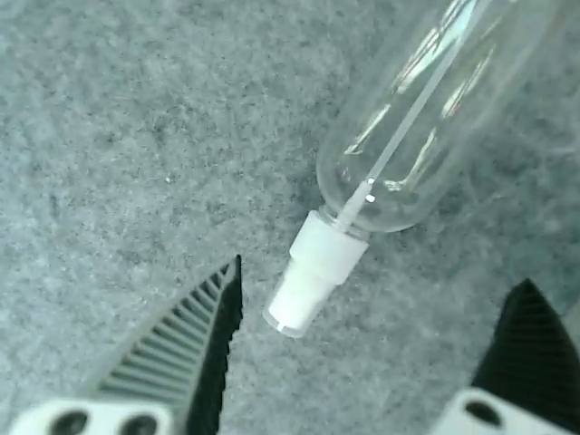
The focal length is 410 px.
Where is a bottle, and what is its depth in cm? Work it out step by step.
Pixel: (393, 153)
Edge pixels: (341, 113), (450, 186)
Apparent size = √((450 − 341)² + (186 − 113)²) = 131 px
Actual size ≈ 5.3 cm
Depth = focal length × actual size ÷ apparent size = 410 × 5.3 ÷ 131 = 16.6 cm
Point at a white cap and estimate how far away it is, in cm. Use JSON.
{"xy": [324, 254], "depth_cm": 14.5}
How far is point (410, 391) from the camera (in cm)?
18.0
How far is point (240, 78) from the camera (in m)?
0.169
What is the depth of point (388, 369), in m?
0.179
